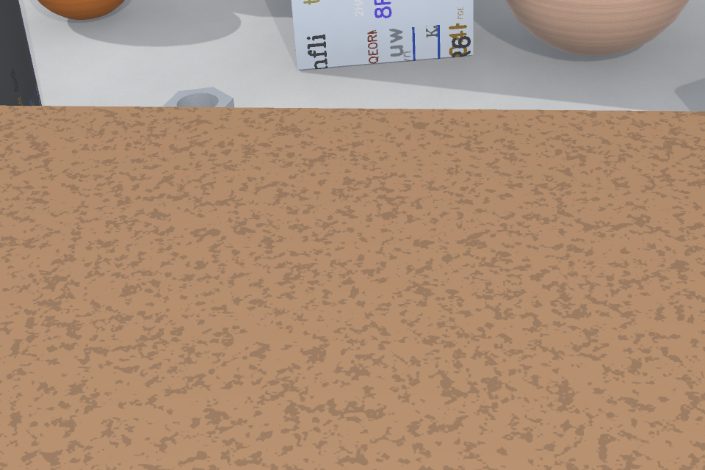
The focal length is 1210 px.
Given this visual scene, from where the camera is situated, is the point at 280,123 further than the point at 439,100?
No

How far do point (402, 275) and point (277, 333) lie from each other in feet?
0.07

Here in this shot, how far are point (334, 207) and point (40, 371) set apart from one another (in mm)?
53

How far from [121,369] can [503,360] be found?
5.0 centimetres

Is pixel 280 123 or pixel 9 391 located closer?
pixel 9 391

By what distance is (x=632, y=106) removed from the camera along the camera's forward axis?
37.8 centimetres

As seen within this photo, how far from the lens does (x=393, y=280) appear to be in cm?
17.2

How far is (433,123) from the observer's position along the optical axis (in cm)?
21.0

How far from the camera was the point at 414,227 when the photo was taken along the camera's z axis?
18.3cm

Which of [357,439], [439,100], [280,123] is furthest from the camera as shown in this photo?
[439,100]

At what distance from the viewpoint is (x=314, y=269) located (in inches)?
6.89

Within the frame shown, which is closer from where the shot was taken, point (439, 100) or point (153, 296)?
point (153, 296)

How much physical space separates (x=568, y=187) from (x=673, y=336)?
0.04 meters

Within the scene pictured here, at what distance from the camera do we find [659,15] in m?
0.38

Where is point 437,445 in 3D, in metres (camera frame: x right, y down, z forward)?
(0.010, 0.025, 0.143)

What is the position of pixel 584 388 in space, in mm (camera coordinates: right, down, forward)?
(29, 19, 150)

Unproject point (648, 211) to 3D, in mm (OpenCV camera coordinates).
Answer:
(45, -4, 183)

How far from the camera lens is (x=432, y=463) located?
14.1cm

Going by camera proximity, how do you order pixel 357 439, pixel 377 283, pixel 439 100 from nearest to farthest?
pixel 357 439
pixel 377 283
pixel 439 100

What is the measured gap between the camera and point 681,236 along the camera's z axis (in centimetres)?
17.7

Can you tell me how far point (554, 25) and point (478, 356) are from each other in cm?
24.6

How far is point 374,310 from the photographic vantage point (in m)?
0.17

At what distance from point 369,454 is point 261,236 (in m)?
0.05
